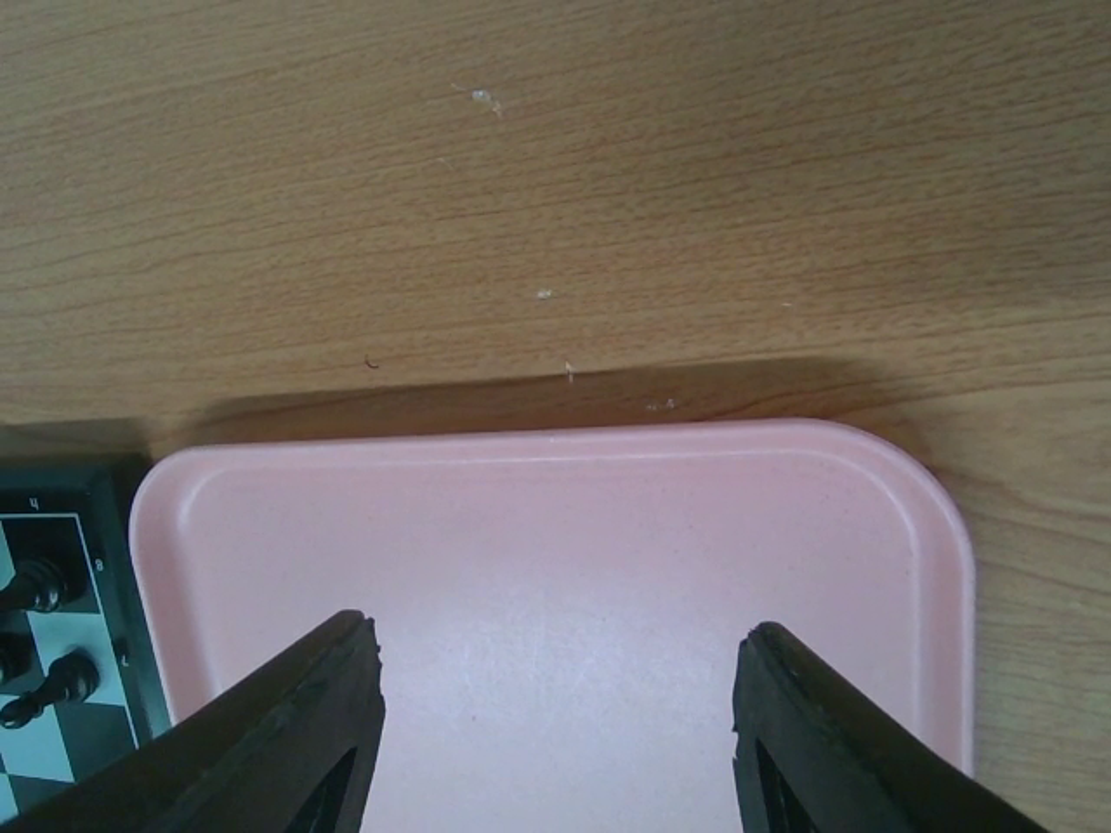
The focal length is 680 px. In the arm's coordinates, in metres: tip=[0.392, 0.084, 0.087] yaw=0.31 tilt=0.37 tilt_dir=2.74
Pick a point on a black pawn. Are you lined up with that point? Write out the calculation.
Black pawn: pixel (72, 681)
Where the gripper would land: (651, 495)
Gap right in the picture ≈ -0.176 m
Gap up in the picture ≈ -0.073 m
Picture right, in the arm's axes = (cos(yaw), sin(yaw)) = (cos(0.31), sin(0.31)) = (0.952, 0.305)
Picture up, in the arm's axes = (-sin(yaw), cos(yaw)) = (-0.305, 0.952)
Move = gap right × picture right + gap up × picture up = -0.176 × (0.952, 0.305) + (-0.073) × (-0.305, 0.952) = (-0.145, -0.123) m
Target = tip + move = (0.392, 0.084) + (-0.145, -0.123) = (0.247, -0.039) m
Length of the move = √((-0.145)² + (-0.123)²) = 0.190 m
Lined up (within 0.02 m)? 0.190 ≥ 0.02, so no
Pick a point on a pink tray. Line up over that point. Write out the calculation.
Pink tray: pixel (565, 585)
Where the gripper would land: (651, 495)
Gap right in the picture ≈ -0.021 m
Gap up in the picture ≈ -0.027 m
Picture right, in the arm's axes = (cos(yaw), sin(yaw)) = (cos(0.31), sin(0.31)) = (0.952, 0.305)
Picture up, in the arm's axes = (-sin(yaw), cos(yaw)) = (-0.305, 0.952)
Move = gap right × picture right + gap up × picture up = -0.021 × (0.952, 0.305) + (-0.027) × (-0.305, 0.952) = (-0.012, -0.032) m
Target = tip + move = (0.392, 0.084) + (-0.012, -0.032) = (0.380, 0.052) m
Length of the move = √((-0.012)² + (-0.032)²) = 0.034 m
Lined up before the move (within 0.02 m)? 0.034 ≥ 0.02, so no
